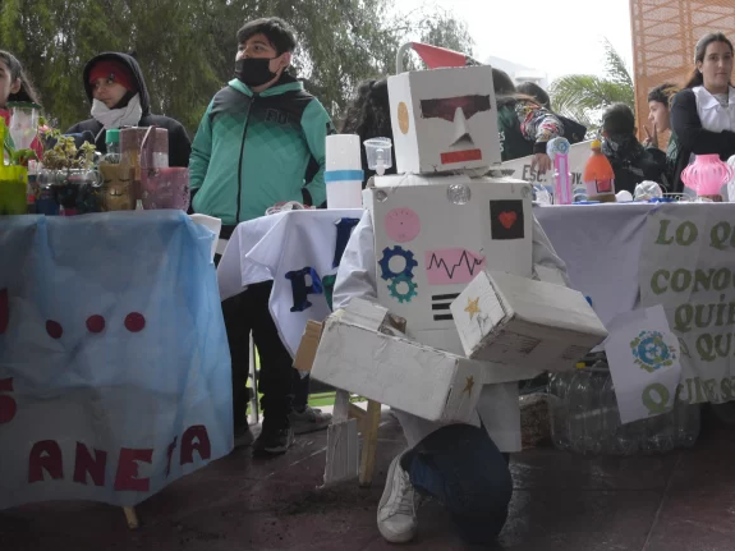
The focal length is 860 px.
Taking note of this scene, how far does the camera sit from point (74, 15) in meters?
12.0

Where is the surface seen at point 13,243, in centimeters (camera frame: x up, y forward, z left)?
(9, 251, 101)

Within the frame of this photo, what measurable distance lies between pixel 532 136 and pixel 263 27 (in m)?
1.26

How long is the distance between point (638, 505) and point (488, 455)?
0.64 meters

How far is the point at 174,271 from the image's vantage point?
2596 millimetres

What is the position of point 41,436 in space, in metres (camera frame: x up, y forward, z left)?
(-0.46, 2.52, 0.93)

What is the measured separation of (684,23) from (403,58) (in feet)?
48.9

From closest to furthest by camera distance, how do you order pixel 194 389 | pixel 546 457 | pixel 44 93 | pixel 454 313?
pixel 454 313 < pixel 194 389 < pixel 546 457 < pixel 44 93

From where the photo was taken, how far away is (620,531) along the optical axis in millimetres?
2343

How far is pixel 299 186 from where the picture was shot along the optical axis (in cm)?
368

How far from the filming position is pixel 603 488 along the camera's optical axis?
9.04 feet

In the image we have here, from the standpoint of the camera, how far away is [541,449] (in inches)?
131

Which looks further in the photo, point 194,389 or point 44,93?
point 44,93

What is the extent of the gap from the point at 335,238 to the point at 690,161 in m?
2.07

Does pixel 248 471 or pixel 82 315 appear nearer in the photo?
pixel 82 315

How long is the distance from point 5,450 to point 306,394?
1.70 meters

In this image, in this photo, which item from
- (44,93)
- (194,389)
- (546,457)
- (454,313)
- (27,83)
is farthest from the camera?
(44,93)

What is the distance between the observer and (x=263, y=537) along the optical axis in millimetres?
2471

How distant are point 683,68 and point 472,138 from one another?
1467 centimetres

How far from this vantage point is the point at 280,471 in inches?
126

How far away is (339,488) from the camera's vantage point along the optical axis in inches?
116

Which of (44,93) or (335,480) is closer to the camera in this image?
(335,480)

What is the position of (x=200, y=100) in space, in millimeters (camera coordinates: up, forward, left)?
(2509, 12499, 2395)
